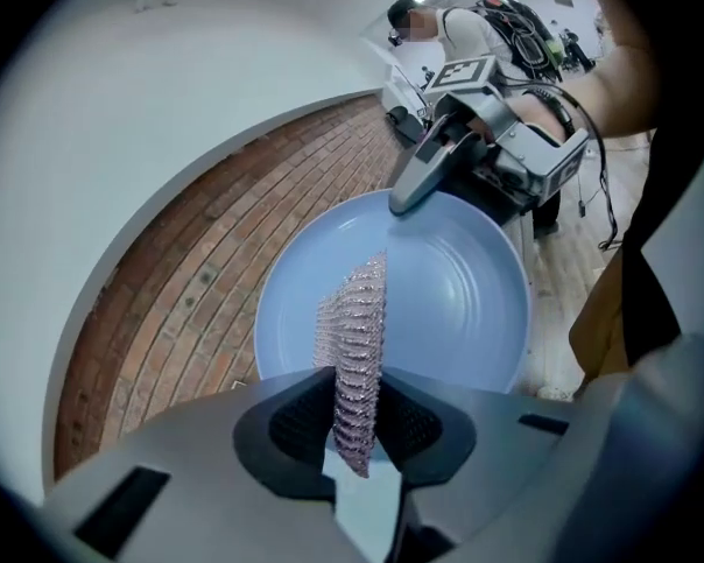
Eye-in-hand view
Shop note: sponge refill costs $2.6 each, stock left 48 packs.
Depth check: is the spot at pixel (236, 329) in front of the plate at (469, 300) from the camera's point of view? (yes/no)
Answer:
No
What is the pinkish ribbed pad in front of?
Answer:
The pinkish pad is in front of the blue plate.
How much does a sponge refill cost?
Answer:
A sponge refill costs $2.6.
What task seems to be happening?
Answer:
Someone seems to be scrubbing a plate using hand-held grippers.
What's the distance from my viewpoint to the spot at pixel (398, 232), in metres? No need to be exact.
Answer:
0.18
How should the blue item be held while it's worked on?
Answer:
Steadily, by its rim
how far away is the spot at pixel (236, 329) from the plate at (469, 300)
(in metres) No need to be exact.
Answer:
0.59
